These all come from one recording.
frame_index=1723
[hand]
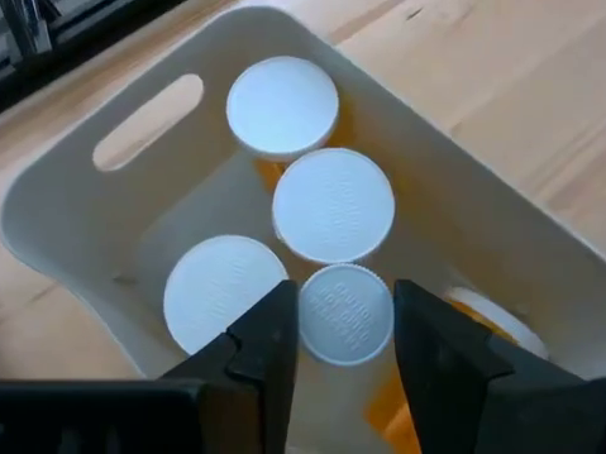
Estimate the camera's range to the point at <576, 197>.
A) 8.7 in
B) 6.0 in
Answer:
A
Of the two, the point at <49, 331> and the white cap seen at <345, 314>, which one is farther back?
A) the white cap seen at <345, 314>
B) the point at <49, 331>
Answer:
B
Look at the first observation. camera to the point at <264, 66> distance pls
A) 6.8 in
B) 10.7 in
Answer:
A
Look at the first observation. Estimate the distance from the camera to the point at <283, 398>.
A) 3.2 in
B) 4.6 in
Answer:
A
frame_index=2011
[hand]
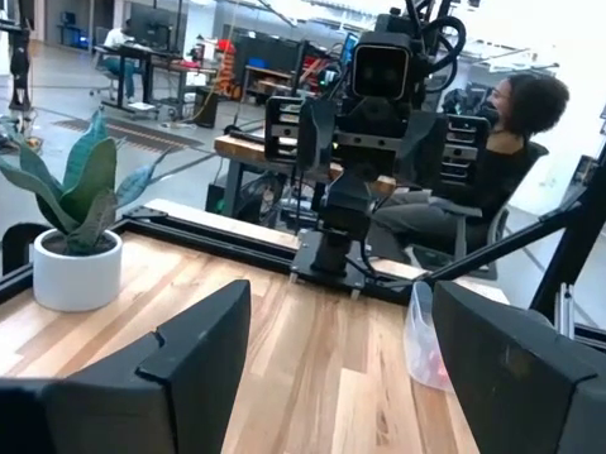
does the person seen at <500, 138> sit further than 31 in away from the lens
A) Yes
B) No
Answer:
A
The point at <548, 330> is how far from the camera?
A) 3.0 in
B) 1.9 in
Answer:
A
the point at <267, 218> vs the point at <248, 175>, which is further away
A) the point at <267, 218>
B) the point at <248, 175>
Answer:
A
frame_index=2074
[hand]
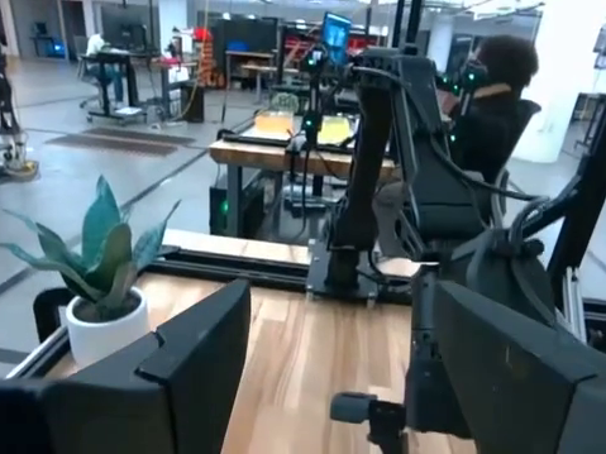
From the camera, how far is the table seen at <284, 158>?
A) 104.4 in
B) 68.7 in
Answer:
B
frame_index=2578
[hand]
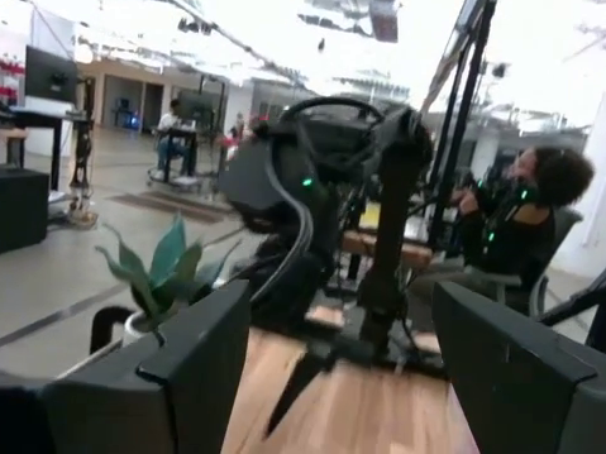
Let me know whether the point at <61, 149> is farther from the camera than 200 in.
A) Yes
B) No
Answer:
B
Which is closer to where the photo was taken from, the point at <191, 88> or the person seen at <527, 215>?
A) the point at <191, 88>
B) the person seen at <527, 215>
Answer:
B
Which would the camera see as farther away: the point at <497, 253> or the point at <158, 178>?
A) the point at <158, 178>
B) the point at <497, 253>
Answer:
A
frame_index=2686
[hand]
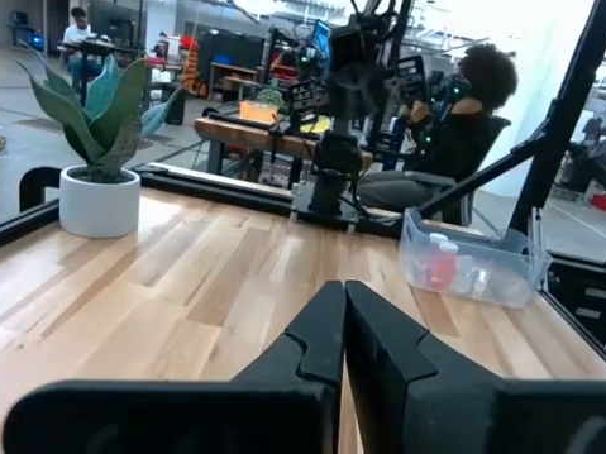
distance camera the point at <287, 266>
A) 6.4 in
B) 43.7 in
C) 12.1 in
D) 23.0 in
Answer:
D
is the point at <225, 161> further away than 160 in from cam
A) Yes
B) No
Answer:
B
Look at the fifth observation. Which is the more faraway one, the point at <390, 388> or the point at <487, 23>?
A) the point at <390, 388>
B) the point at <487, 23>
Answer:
B
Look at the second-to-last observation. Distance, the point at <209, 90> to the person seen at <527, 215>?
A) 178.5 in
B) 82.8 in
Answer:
A
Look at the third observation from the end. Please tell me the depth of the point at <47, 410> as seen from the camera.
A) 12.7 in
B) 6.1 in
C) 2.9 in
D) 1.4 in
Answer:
D
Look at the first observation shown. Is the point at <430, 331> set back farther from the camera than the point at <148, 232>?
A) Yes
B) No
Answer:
B
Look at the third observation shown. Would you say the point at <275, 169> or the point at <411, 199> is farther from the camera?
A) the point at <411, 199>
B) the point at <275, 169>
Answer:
B
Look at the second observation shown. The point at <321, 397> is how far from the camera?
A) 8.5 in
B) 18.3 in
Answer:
B
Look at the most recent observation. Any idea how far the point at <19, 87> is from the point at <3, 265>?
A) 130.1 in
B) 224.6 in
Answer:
B
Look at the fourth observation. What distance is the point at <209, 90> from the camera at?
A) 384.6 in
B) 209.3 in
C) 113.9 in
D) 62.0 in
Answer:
B
